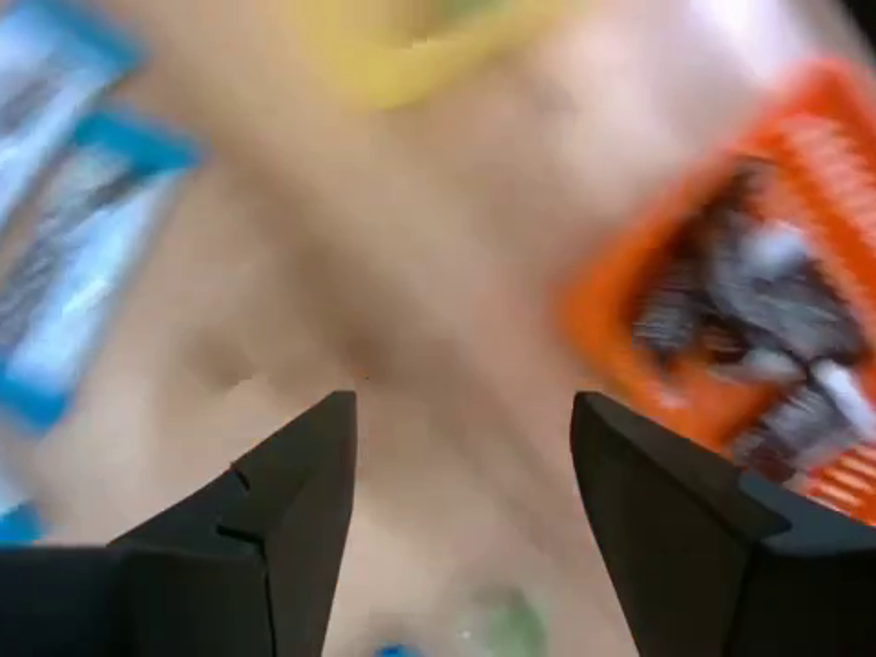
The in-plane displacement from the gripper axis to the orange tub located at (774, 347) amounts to 11 centimetres to the right and 2 centimetres down.
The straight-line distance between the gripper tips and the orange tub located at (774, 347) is 14 centimetres.
